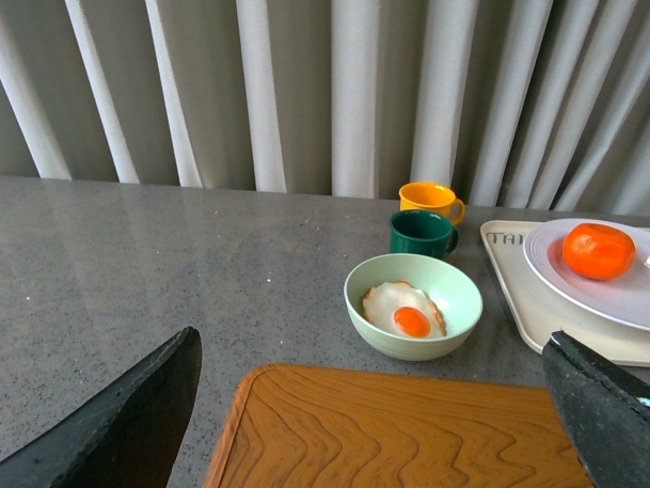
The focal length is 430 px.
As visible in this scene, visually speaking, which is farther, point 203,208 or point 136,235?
point 203,208

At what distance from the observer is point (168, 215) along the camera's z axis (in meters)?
0.651

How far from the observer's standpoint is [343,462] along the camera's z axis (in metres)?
0.299

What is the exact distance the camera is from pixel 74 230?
0.611 meters

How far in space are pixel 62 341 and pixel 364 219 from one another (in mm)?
410

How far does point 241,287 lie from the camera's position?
494 millimetres

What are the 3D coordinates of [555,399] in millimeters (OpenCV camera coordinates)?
(52, 35, 93)

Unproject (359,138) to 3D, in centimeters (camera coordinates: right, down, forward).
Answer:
(5.1, -15.7, 63.7)

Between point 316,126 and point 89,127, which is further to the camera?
point 89,127

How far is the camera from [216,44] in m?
0.620

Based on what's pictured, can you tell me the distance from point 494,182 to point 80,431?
68.9cm

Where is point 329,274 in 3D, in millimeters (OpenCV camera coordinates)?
(5, 38, 516)

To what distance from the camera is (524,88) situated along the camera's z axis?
0.574m

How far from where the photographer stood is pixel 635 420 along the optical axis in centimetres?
7.1

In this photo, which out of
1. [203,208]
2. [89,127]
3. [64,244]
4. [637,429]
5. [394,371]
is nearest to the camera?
[637,429]

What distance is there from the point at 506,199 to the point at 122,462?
710mm

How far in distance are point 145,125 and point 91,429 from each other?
0.721 metres

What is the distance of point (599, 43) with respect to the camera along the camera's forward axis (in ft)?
1.734

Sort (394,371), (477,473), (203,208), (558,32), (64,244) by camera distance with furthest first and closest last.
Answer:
(203,208) → (64,244) → (558,32) → (394,371) → (477,473)

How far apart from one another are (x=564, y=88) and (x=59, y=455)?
65.8 centimetres

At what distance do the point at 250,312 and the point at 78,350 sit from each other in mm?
168

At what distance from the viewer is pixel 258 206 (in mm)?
676

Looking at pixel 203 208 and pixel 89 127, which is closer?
pixel 203 208
